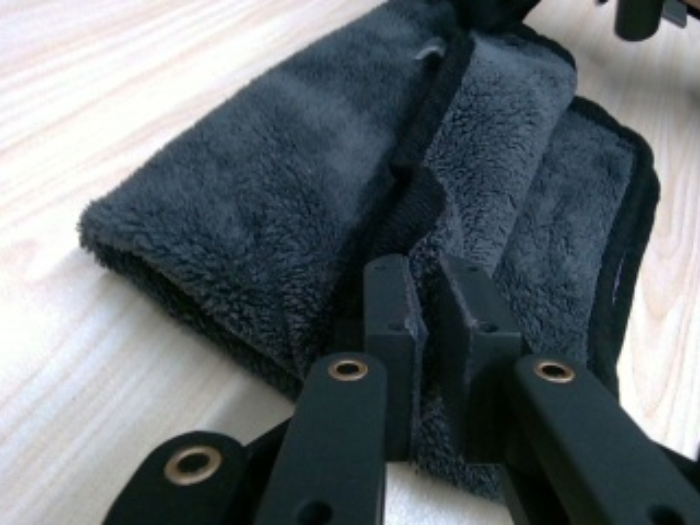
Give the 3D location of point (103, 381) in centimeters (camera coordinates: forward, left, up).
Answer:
(12.5, 6.3, -3.0)

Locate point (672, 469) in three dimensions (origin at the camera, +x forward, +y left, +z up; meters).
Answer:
(0.049, -0.035, -0.022)

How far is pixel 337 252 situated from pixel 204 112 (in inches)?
3.69

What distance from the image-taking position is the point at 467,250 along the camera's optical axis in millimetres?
137

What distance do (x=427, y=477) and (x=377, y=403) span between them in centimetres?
7.0

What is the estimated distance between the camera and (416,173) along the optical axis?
0.487 ft

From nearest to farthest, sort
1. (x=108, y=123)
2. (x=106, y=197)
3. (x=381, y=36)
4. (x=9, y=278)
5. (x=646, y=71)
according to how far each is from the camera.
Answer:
(x=106, y=197)
(x=9, y=278)
(x=108, y=123)
(x=381, y=36)
(x=646, y=71)

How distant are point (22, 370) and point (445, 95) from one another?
0.160 m

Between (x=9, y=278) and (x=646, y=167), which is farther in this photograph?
(x=646, y=167)

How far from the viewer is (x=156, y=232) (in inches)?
4.10

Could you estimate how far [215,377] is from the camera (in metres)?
0.132

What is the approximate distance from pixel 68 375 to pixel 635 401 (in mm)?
174

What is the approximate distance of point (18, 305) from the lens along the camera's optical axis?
5.14 inches

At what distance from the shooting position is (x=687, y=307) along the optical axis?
0.189 meters

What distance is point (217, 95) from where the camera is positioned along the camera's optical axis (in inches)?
7.55

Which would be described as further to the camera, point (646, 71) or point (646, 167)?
point (646, 71)

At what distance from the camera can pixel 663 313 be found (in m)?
0.183

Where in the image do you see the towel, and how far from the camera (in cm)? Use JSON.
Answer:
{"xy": [298, 184], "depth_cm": 13.9}
